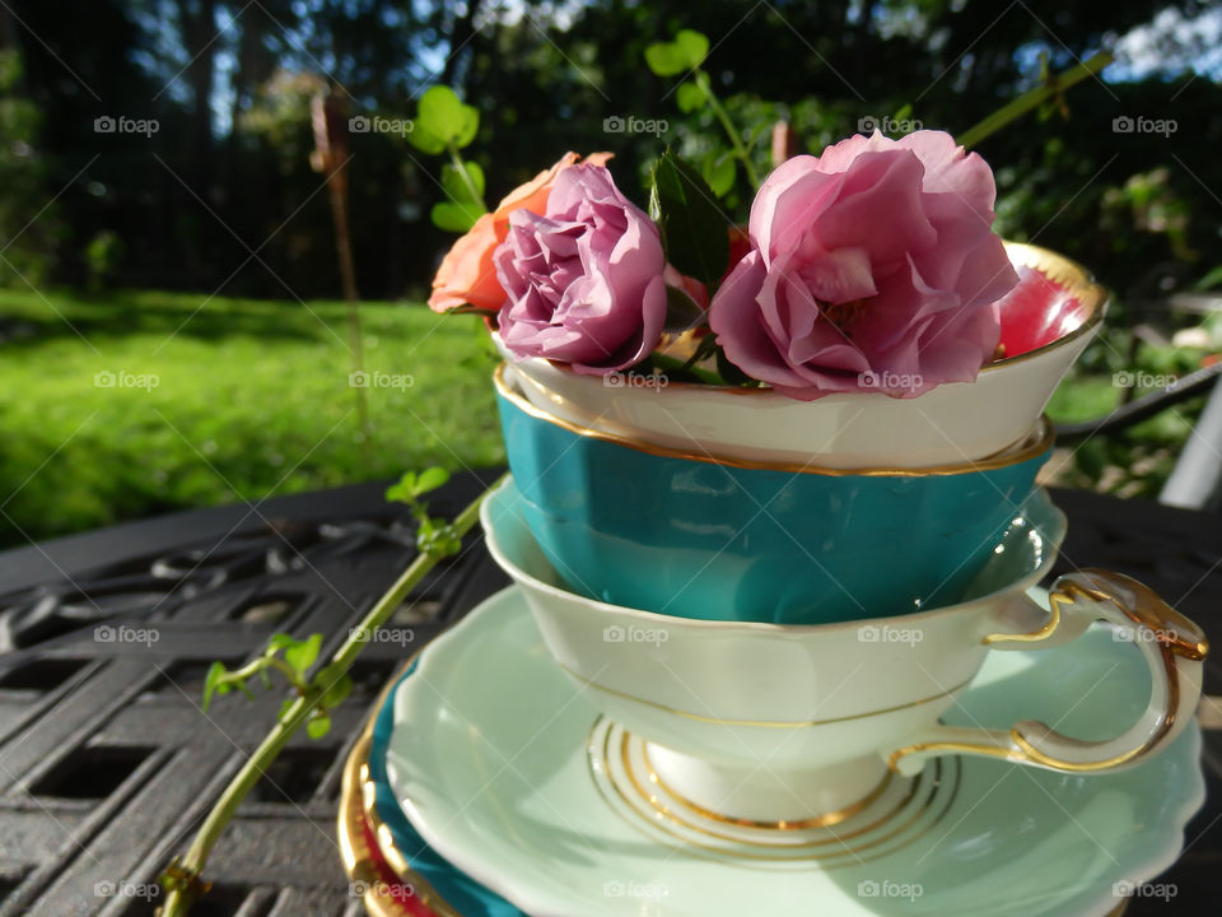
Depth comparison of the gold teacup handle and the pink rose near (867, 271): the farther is the gold teacup handle.
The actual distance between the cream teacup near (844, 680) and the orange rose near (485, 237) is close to 0.096 m.
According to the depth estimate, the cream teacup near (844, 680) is 0.211 m from the camera.
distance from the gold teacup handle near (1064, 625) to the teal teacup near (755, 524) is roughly 0.058 m
